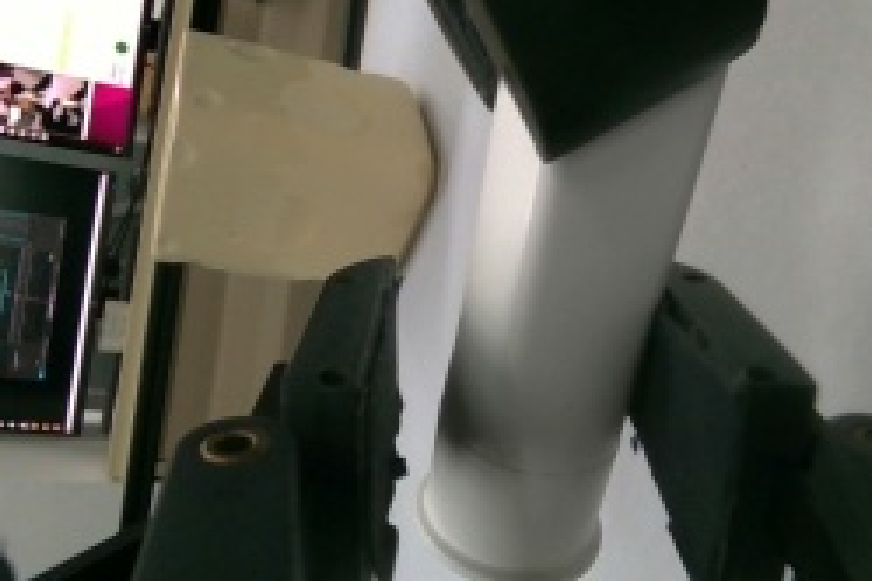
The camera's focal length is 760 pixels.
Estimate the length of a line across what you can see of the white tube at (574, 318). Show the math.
Real size ≈ 1.9 cm
Edges: (466, 290), (642, 337)
Size in pixels = √((642 − 466)² + (337 − 290)²) = 182 px
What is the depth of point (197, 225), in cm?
30.7
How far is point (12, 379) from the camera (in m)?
1.71
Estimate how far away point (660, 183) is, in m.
0.07
